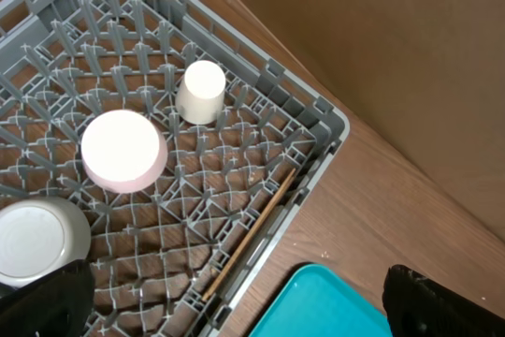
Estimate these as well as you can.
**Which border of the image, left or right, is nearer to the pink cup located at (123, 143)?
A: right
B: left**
B

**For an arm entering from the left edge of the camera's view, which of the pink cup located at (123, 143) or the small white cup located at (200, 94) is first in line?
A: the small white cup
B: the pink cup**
B

